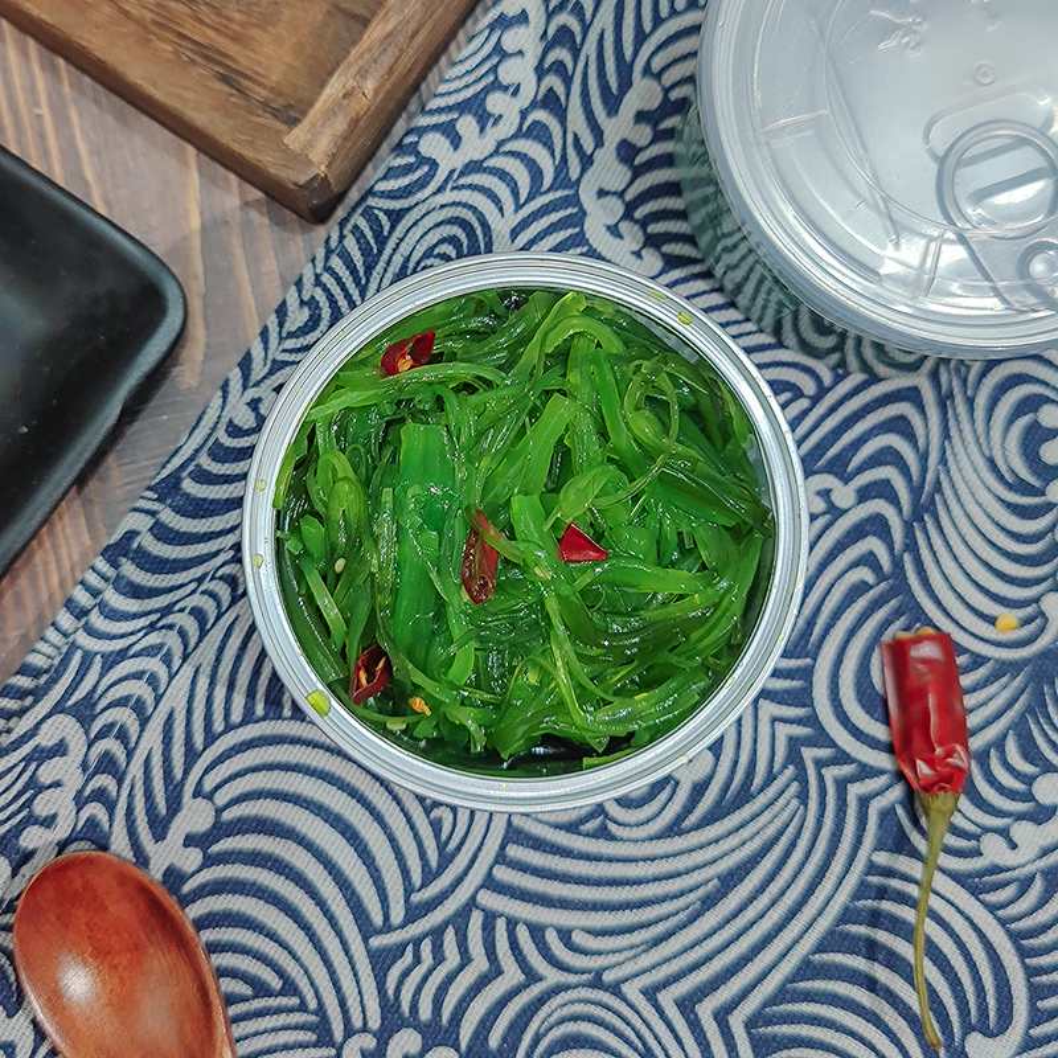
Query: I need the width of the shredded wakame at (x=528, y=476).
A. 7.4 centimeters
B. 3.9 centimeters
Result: A. 7.4 centimeters
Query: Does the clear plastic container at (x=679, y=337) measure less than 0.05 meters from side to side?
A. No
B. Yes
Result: A. No
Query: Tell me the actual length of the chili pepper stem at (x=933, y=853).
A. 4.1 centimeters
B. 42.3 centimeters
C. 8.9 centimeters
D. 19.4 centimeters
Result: A. 4.1 centimeters
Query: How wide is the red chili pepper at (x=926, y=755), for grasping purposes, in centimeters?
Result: 1.1 centimeters
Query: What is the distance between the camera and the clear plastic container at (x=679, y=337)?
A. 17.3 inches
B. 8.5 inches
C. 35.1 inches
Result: B. 8.5 inches
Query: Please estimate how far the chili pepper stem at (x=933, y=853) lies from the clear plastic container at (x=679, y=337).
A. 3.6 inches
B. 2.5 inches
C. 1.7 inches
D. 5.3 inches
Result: A. 3.6 inches
